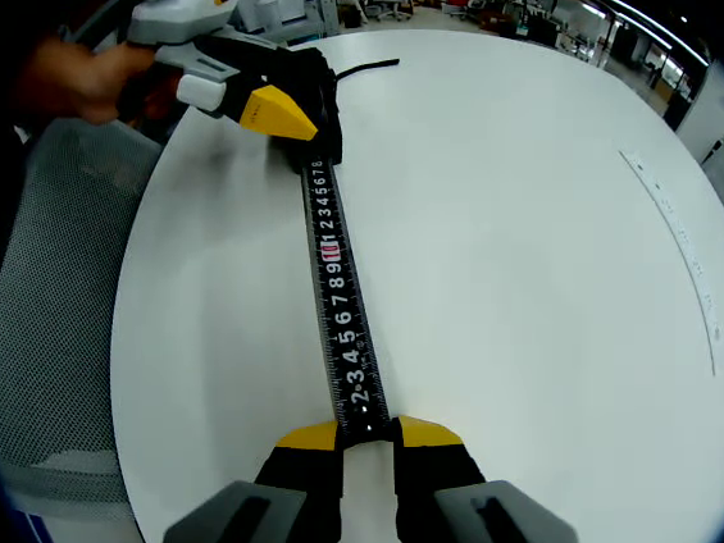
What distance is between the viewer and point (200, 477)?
0.355 feet

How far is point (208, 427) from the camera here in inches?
4.85

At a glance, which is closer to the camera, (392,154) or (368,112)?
(392,154)

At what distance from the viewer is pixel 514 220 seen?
161mm

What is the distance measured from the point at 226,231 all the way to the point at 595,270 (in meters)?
0.27

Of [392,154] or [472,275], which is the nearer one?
[472,275]

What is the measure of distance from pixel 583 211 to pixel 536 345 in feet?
0.42

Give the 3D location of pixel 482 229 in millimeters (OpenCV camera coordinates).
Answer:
(77, -28, 160)

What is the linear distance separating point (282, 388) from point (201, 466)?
8.2 cm

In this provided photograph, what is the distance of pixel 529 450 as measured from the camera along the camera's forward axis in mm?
100

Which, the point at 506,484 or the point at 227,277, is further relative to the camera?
the point at 227,277

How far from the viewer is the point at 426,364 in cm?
12.9

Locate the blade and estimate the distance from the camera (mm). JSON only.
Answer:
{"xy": [341, 296], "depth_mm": 129}

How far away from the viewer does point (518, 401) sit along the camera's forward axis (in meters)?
0.11

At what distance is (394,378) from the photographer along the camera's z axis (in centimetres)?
12.8

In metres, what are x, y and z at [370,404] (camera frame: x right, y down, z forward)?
(0.004, 0.057, 0.107)

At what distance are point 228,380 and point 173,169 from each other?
0.828 ft

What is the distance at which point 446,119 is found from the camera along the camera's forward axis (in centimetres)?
21.5
